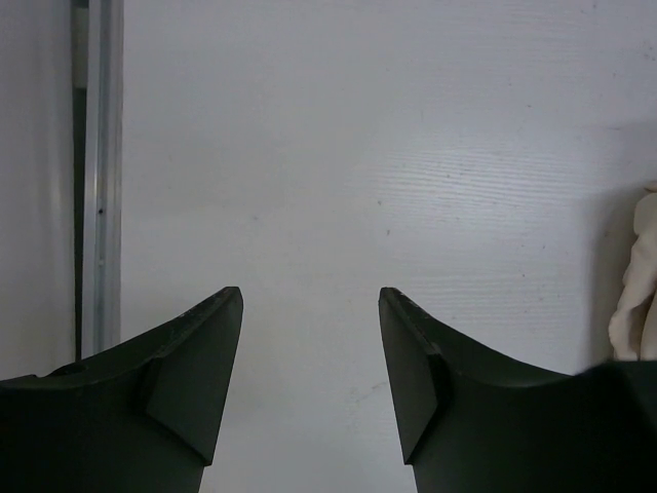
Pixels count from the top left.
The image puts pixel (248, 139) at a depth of 11.9 inches.
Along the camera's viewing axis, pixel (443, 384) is 2.8 inches out.
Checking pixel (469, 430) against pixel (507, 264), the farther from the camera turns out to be pixel (507, 264).
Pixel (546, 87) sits 12.4 inches from the camera.
